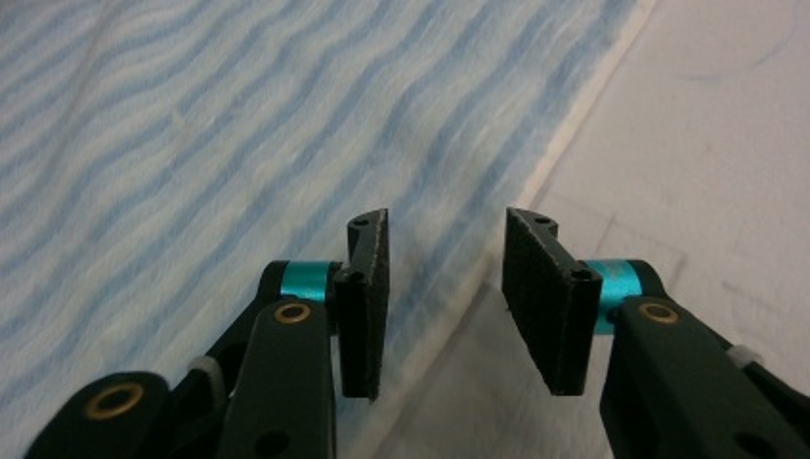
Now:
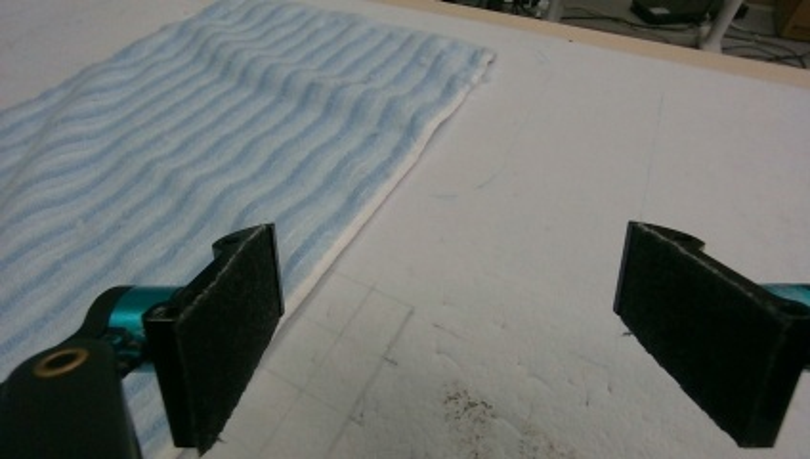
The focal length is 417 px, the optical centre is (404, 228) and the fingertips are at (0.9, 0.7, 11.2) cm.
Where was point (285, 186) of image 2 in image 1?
[454, 59]
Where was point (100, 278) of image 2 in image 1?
[218, 189]
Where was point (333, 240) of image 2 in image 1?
[545, 142]
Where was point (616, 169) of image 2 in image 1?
out of view
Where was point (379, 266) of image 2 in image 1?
[615, 187]
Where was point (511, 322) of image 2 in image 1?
out of view
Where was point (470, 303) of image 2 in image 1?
[778, 252]
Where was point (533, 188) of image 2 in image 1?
out of view
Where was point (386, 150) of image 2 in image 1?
[595, 3]
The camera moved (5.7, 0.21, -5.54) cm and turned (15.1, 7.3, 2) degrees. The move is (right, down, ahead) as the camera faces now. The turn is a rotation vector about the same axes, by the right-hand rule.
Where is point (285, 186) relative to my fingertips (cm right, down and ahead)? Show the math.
Same point in image 1: (454, 59)
Lens distortion: small
Without the rotation = (454, 59) rotated by (-15.1, -7.3, -2) degrees = (395, 177)
Parallax in x = 395 − 285 = 110 px
Pixels from centre = 395 − 404 = -9 px
Depth = (focal length × move right − pixels from centre × move ahead) / parallax = (417 × 5.7 − (-9) × (-5.54)) / 110 = (2376.9 − 49.86) / 110 = 2327.04 / 110 = 21.2 cm
Right of the camera = (x − centre x) × depth / focal length = (285 − 404) × 21.2 / 417 = -6.0 cm
Down from the camera = (y − centre y) × depth / focal length = (186 − 228) × 21.2 / 417 = -2.1 cm
Offset = (right, down, depth) − fingertips = (-6.0, -2.1, 21.2) − (0.9, 0.7, 11.2) = (-6.9, -2.8, 10.0) cm
Is that point where the fingertips would close? no
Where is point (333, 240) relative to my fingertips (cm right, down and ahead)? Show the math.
Same point in image 1: (545, 142)
Lens distortion: small
Without the rotation = (545, 142) rotated by (-15.1, -7.3, -2) degrees = (485, 251)
Parallax in x = 485 − 333 = 152 px
Pixels from centre = 485 − 404 = 81 px
Depth = (focal length × move right − pixels from centre × move ahead) / parallax = (417 × 5.7 − 81 × (-5.54)) / 152 = (2376.9 − (-448.74)) / 152 = 2825.64 / 152 = 18.6 cm
Right of the camera = (x − centre x) × depth / focal length = (333 − 404) × 18.6 / 417 = -3.2 cm
Down from the camera = (y − centre y) × depth / focal length = (240 − 228) × 18.6 / 417 = 0.5 cm
Offset = (right, down, depth) − fingertips = (-3.2, 0.5, 18.6) − (0.9, 0.7, 11.2) = (-4.1, -0.2, 7.4) cm
Is that point where the fingertips would close? no
